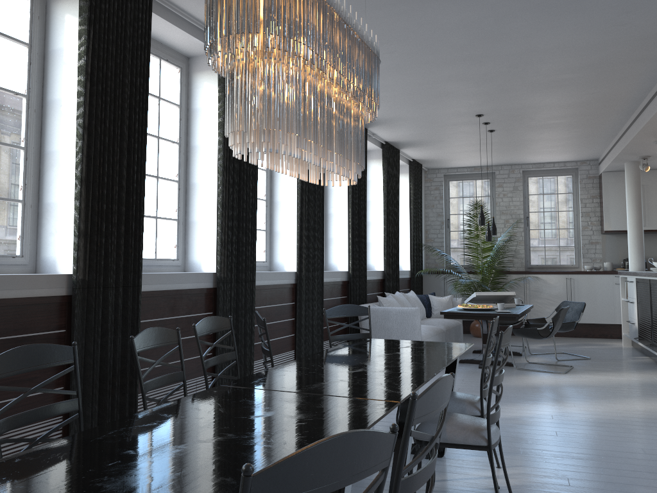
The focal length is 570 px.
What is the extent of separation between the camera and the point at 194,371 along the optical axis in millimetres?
4671

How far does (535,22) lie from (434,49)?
0.95 metres

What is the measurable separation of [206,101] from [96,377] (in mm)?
2616

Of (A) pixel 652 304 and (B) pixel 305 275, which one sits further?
(A) pixel 652 304

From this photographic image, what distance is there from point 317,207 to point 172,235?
218cm

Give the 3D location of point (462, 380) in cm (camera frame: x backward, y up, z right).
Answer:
(-632, -175, 150)

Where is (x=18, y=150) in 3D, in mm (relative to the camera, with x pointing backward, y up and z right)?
(-3663, 471, -1999)

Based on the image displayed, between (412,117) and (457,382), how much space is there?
11.7 feet

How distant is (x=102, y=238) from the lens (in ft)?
12.2

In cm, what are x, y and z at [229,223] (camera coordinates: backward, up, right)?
(-506, 0, -88)

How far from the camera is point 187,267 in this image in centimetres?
512

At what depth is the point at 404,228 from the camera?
422 inches

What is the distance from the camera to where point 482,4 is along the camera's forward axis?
445 cm

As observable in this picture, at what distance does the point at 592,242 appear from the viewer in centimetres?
1075

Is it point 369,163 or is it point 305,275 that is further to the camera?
point 369,163

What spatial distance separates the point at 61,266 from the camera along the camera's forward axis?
11.9 ft

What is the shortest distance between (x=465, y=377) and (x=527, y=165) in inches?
236

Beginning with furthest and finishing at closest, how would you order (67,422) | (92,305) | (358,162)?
(92,305) > (358,162) > (67,422)

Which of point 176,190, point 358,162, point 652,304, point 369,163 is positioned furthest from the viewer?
point 369,163

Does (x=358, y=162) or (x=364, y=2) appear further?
(x=364, y=2)

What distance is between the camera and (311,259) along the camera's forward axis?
21.6 feet

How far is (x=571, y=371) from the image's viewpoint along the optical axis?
6.91m

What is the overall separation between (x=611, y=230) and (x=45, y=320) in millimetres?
9682
